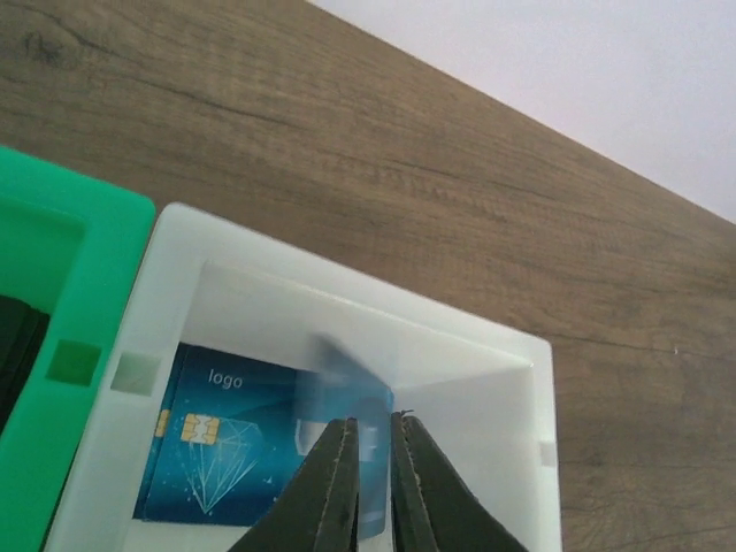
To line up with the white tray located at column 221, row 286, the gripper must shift left.
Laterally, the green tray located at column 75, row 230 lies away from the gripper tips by 6 cm to the left.
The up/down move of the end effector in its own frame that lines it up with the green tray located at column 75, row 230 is 4 cm up.
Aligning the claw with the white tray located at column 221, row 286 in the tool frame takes 4 cm to the left and 3 cm up.
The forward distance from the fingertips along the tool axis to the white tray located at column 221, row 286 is 2 cm.
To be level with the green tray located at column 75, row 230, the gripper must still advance 1 cm.
